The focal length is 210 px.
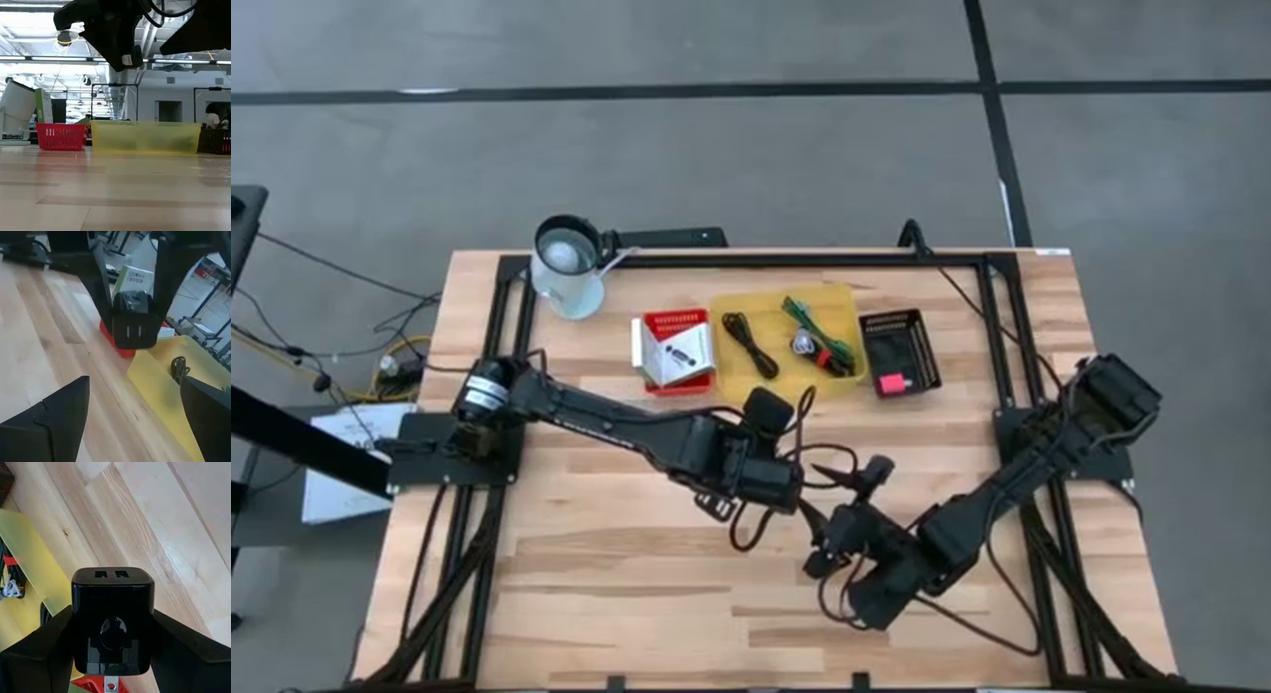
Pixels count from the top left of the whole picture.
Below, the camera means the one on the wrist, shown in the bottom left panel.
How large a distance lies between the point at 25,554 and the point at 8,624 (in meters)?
0.188

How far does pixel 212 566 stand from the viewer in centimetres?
21.6

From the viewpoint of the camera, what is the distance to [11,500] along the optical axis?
306 mm

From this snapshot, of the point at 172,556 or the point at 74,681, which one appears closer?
the point at 172,556

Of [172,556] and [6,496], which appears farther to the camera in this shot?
[6,496]

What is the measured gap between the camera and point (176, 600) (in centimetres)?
24.0

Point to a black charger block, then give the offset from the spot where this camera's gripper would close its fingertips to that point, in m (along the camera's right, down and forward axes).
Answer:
[110, 616], offset (0.000, -0.006, -0.035)

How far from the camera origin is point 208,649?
2.58 inches

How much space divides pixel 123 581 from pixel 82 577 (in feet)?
0.056

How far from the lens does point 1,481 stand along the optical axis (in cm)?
27.3

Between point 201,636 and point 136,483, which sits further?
point 136,483

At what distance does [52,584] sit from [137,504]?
5.58 inches

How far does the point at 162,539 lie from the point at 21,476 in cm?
22.1

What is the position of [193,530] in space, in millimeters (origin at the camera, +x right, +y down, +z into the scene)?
(77, -46, 215)

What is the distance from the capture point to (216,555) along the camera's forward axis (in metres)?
0.213

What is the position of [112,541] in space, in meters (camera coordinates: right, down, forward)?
(-0.004, -0.043, 0.254)

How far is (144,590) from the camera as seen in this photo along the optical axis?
75mm

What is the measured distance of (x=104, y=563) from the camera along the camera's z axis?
267mm
